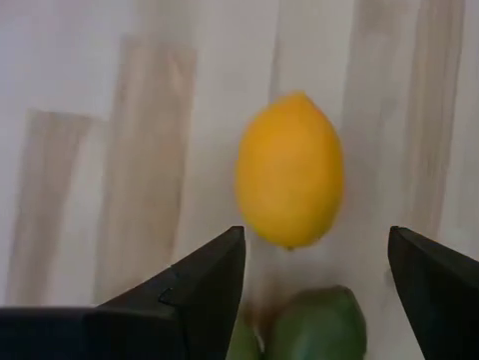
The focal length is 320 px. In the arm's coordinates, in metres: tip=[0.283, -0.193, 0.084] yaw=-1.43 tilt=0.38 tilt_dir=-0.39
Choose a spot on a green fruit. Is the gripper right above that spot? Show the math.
Green fruit: pixel (315, 320)
Where the gripper would land: (295, 223)
Offset right in the image ≈ 0.013 m
Offset up in the image ≈ -0.052 m
Image right, in the arm's axes = (cos(yaw), sin(yaw)) = (cos(-1.43), sin(-1.43)) = (0.140, -0.990)
Image up, in the arm's axes = (-sin(yaw), cos(yaw)) = (0.990, 0.140)
Move = offset right * image right + offset up * image up = 0.013 * (0.140, -0.990) + (-0.052) * (0.990, 0.140) = (-0.050, -0.020) m
New position = tip + move = (0.283, -0.193) + (-0.050, -0.020) = (0.233, -0.213) m
Distance to move = sqrt((-0.050)^2 + (-0.020)^2) = 0.054 m
Lined up (within 0.02 m)? 0.054 >= 0.02, so no
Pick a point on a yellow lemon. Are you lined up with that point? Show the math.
Yellow lemon: pixel (290, 171)
Where the gripper would land: (295, 223)
Offset right in the image ≈ -0.003 m
Offset up in the image ≈ 0.024 m
Image right, in the arm's axes = (cos(yaw), sin(yaw)) = (cos(-1.43), sin(-1.43)) = (0.140, -0.990)
Image up, in the arm's axes = (-sin(yaw), cos(yaw)) = (0.990, 0.140)
Move = offset right * image right + offset up * image up = -0.003 * (0.140, -0.990) + 0.024 * (0.990, 0.140) = (0.023, 0.006) m
New position = tip + move = (0.283, -0.193) + (0.023, 0.006) = (0.306, -0.187) m
Distance to move = sqrt(0.023^2 + 0.006^2) = 0.024 m
Lined up (within 0.02 m)? 0.024 >= 0.02, so no
